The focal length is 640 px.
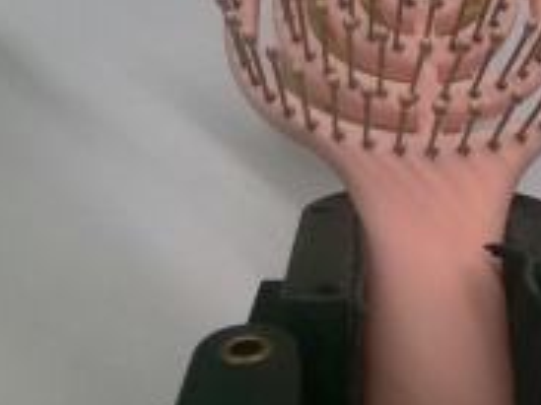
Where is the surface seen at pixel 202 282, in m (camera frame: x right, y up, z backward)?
(-0.022, -0.027, -0.224)

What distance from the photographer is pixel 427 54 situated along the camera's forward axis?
0.271 ft

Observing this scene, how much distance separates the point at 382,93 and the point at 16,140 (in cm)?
22.2

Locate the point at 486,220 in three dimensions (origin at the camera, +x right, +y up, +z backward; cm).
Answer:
(2.9, -0.2, -8.4)

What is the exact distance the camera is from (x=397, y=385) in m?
0.078

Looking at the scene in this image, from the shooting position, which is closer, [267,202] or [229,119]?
[267,202]

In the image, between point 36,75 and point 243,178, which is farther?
point 36,75

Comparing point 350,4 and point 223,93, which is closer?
point 350,4

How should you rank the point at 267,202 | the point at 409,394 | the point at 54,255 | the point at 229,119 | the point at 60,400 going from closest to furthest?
1. the point at 409,394
2. the point at 60,400
3. the point at 54,255
4. the point at 267,202
5. the point at 229,119

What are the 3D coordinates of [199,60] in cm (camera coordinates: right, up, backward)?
(-3.4, 7.1, -32.9)

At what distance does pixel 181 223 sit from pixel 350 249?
167 mm

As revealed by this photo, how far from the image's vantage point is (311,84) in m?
0.088

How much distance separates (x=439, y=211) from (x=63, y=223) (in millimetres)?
184

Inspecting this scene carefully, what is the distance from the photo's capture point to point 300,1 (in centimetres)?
9.3

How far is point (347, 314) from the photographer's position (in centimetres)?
7.1

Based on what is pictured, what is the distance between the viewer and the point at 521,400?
0.074 meters

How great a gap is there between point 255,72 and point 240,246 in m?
0.148

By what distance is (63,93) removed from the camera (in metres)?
0.300

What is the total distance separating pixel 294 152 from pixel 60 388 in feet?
0.437

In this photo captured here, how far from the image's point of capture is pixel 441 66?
0.084 m

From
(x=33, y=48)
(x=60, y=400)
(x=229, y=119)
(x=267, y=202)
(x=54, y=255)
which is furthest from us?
(x=33, y=48)

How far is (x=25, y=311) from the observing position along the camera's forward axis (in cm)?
21.3
